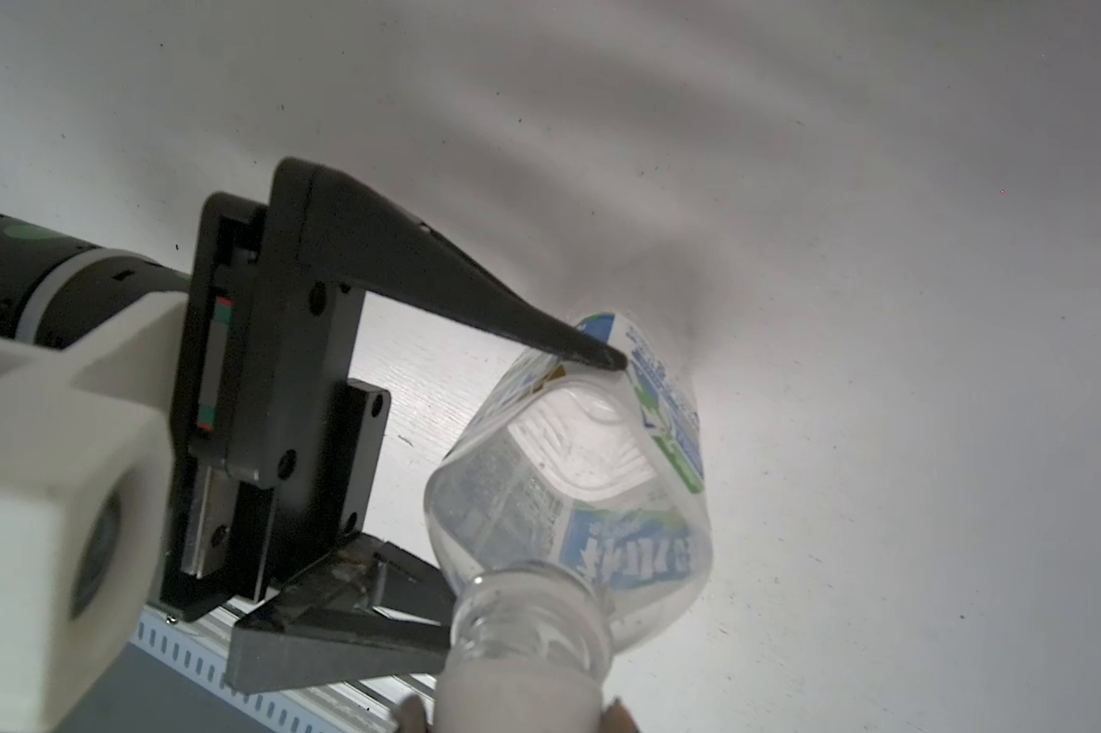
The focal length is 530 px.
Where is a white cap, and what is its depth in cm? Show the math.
Pixel: (515, 709)
Opposite edges: (434, 719), (597, 729)
Span in pixels = √((597 - 434)² + (729 - 719)²) = 163 px
Actual span ≈ 2.6 cm
Depth = focal length × actual span / span in pixels = 530 × 2.6 / 163 = 8.5 cm
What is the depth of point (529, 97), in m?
0.24
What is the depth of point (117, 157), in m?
0.30
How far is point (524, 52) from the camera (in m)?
0.23
